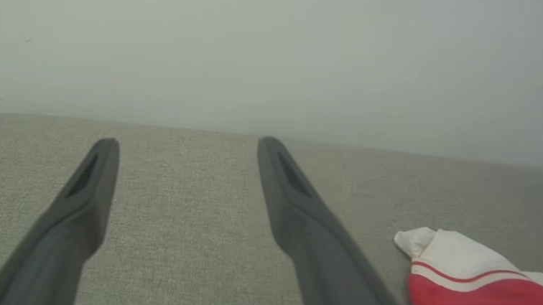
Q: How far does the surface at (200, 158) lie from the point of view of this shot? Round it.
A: around 0.37 m
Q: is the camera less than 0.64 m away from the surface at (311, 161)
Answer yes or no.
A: yes
